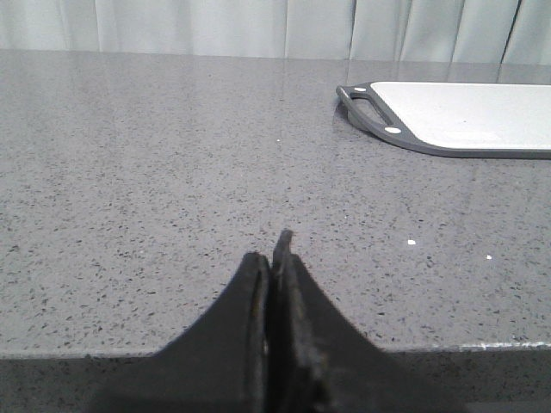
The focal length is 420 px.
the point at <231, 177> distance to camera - 12.8 inches.
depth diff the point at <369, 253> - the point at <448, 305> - 1.4 inches.
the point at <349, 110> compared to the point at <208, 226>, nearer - The point at <208, 226>.
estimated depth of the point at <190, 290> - 8.4 inches.
